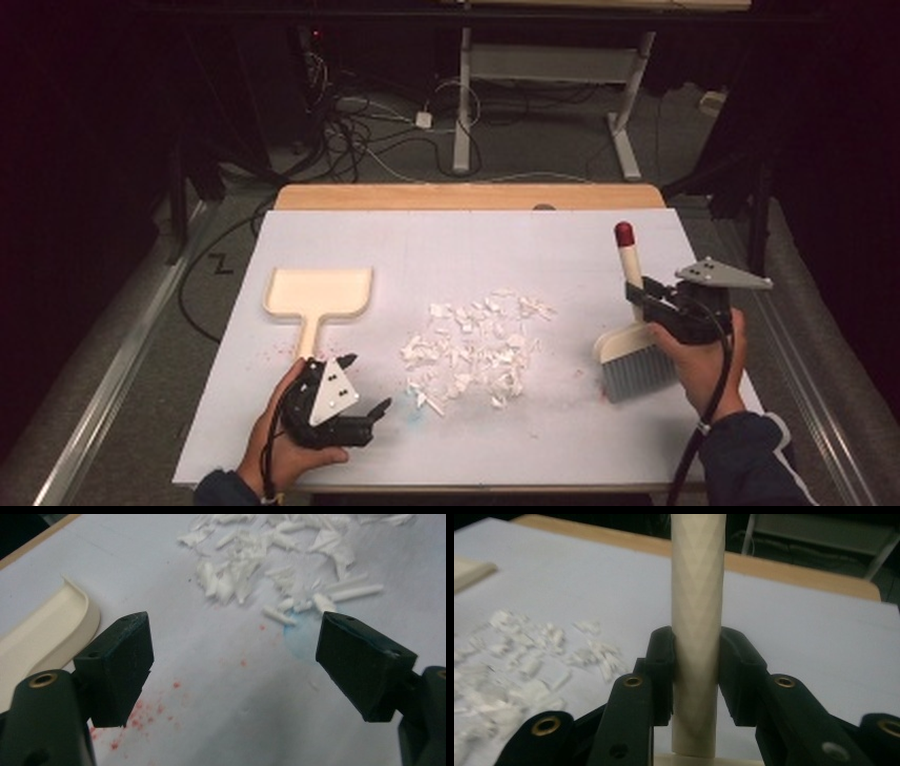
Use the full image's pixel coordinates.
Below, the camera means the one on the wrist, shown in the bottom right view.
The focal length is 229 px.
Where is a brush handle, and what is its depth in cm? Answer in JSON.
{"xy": [696, 619], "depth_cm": 9.1}
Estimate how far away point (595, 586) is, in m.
0.340
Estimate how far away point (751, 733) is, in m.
0.195
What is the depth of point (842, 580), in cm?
37.6
